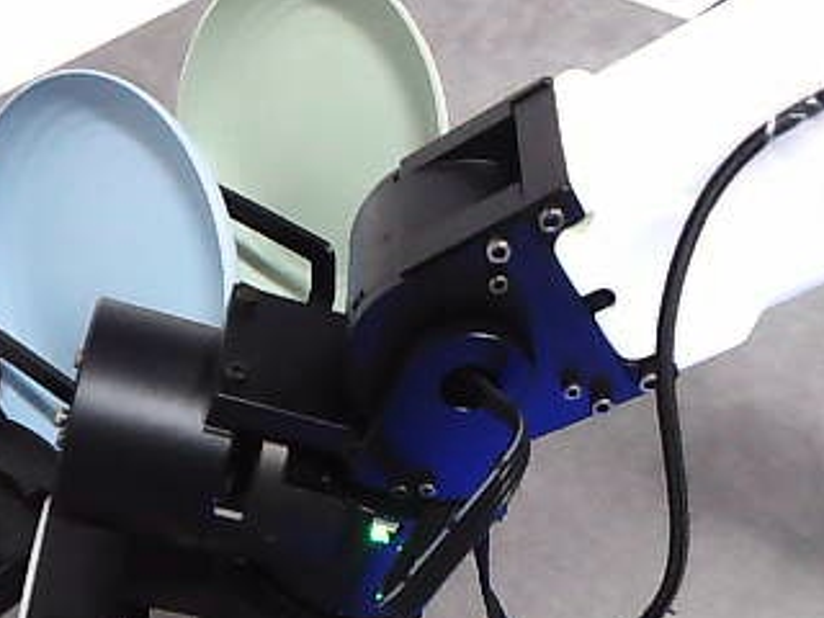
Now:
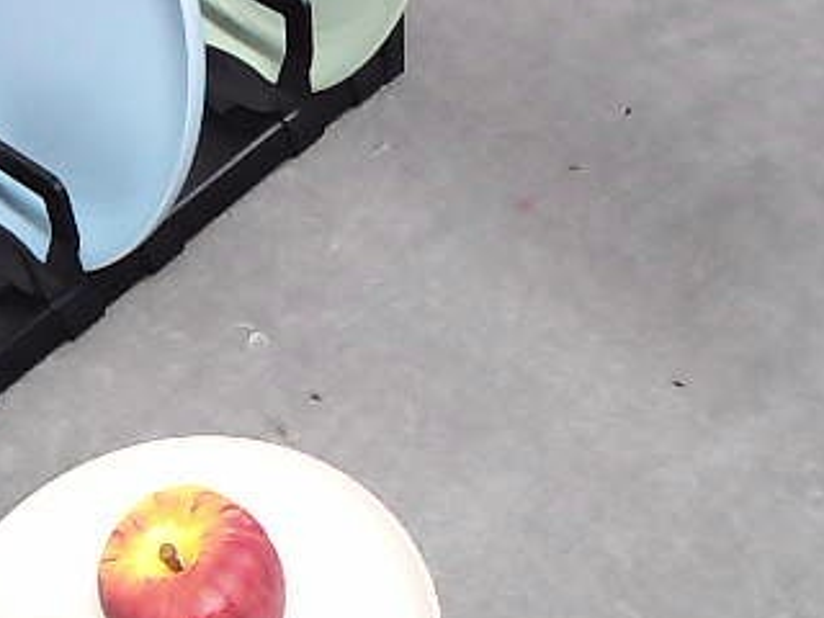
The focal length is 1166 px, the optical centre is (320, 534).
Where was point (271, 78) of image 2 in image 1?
[297, 310]
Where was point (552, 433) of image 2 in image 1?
out of view
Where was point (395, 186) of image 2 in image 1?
hidden
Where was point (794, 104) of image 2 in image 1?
[775, 356]
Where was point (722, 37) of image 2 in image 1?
hidden
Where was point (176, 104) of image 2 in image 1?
hidden
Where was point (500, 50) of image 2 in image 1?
hidden
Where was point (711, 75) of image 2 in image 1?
hidden
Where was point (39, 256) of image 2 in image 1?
hidden
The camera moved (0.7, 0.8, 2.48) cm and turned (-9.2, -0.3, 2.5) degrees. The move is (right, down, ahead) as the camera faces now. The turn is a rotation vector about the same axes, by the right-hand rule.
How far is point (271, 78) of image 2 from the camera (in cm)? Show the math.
Match in image 1: (297, 310)
Lens distortion: small
With the camera's turn undone = (297, 310) rotated by (9.2, 0.3, -2.5) degrees = (288, 109)
Parallax in y = 109 − 78 = 31 px
Pixels from centre = 109 − 534 = -425 px
Depth = (focal length × move down − pixels from centre × move ahead) ÷ parallax = (1166 × 0.8 − (-425) × 2.48) ÷ 31 = (932.8 − (-1054)) ÷ 31 = 1986.8 ÷ 31 = 64.1 cm
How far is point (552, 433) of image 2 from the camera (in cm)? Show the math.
Match in image 1: out of view, so can't triangulate
Depth ≈ 52.8 cm
